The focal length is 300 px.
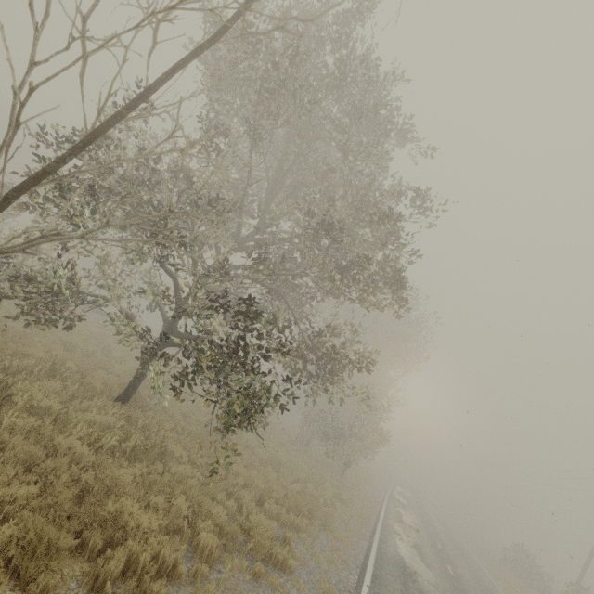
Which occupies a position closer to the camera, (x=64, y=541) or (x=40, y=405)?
(x=64, y=541)

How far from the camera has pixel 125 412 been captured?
9344mm

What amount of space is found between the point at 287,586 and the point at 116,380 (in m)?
10.1

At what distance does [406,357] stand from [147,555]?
25.5 meters

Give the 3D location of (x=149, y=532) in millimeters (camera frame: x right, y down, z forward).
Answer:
(-2513, 4020, 5074)

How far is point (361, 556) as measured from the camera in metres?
10.5

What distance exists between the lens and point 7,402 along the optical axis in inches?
264

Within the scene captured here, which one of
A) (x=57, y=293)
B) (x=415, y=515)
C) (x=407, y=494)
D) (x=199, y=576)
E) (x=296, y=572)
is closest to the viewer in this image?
(x=199, y=576)

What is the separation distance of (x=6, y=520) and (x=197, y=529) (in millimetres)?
3262

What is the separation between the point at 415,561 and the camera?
504 inches

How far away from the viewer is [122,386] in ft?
42.3

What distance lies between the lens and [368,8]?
8.77 m

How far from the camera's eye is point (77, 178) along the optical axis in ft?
21.6

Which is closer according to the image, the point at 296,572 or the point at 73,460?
the point at 73,460

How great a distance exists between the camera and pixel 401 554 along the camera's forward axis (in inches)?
502

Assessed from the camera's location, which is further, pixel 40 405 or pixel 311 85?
pixel 311 85

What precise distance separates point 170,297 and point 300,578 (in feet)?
24.4

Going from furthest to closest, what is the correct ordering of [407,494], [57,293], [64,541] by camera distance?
[407,494], [57,293], [64,541]

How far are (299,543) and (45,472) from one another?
708 cm

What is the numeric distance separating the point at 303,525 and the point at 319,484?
6868 mm

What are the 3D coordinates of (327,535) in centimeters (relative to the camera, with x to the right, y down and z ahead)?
(108, 852, 1059)

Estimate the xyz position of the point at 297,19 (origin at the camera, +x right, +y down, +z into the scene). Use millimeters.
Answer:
(10, -5915, 6320)
